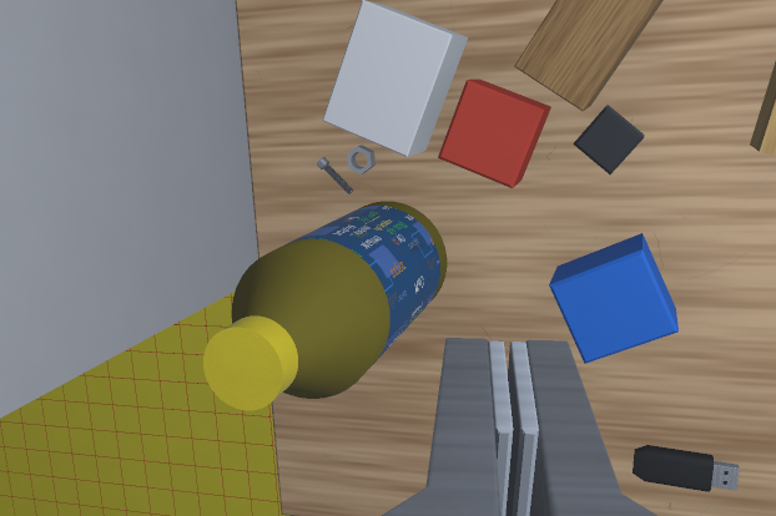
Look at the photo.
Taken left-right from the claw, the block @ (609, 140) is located 6.9 centimetres to the right.
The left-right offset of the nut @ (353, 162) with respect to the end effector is 5.3 centimetres to the left.
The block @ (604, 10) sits 25.2 centimetres from the gripper's fingertips.
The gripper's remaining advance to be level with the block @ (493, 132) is 26.0 centimetres.
